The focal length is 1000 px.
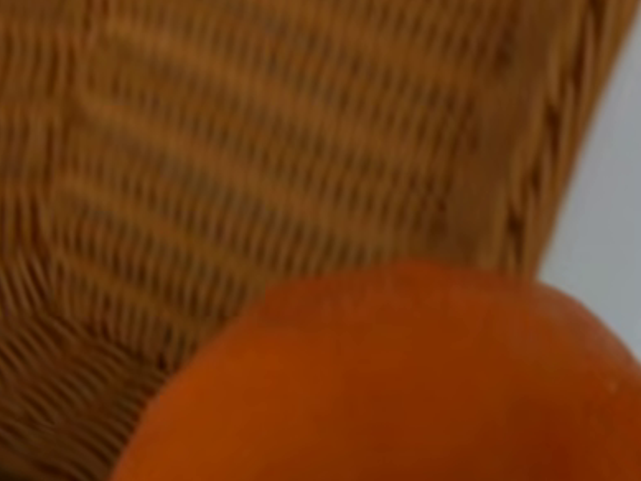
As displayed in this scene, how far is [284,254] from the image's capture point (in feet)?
0.957

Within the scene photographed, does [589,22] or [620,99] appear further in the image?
[620,99]

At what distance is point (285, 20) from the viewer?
0.292 metres

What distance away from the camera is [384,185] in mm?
280

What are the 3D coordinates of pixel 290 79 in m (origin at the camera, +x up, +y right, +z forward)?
(0.046, -0.008, 0.293)

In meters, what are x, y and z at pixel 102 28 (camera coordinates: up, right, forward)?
(0.065, -0.066, 0.315)

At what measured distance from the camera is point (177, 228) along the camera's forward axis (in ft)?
1.004

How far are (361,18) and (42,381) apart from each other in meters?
0.136

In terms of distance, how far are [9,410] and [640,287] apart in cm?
17.2

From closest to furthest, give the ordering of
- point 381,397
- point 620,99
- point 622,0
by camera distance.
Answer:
1. point 381,397
2. point 622,0
3. point 620,99

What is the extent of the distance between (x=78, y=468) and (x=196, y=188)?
0.091m

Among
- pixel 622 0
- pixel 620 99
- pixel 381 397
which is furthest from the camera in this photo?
pixel 620 99

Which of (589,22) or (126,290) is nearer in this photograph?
(589,22)

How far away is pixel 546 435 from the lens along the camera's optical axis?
79 mm

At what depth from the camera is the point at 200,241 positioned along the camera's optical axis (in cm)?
30.3

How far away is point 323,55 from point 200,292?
3.10 inches

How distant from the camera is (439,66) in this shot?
27.4 centimetres

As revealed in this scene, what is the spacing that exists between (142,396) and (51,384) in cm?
2.5

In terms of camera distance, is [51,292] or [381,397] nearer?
[381,397]

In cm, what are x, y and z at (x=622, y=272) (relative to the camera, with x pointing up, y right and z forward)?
(-0.9, 8.0, 26.4)

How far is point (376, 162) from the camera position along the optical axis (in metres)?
0.281

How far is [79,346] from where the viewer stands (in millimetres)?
308

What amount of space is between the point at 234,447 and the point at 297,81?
22.0 centimetres
